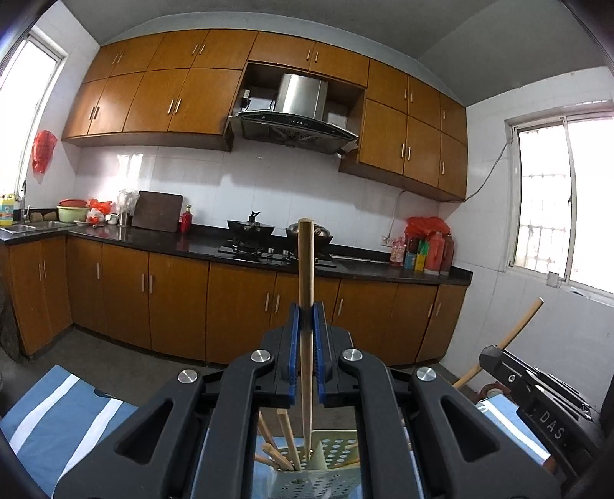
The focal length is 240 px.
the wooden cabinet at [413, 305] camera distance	1.55 meters
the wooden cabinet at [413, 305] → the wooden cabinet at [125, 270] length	1.93 meters
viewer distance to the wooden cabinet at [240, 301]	1.30 meters
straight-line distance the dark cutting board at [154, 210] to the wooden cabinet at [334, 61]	1.82 meters
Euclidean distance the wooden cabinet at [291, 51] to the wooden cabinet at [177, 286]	1.81 meters
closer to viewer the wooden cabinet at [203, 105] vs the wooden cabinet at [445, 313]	the wooden cabinet at [203, 105]
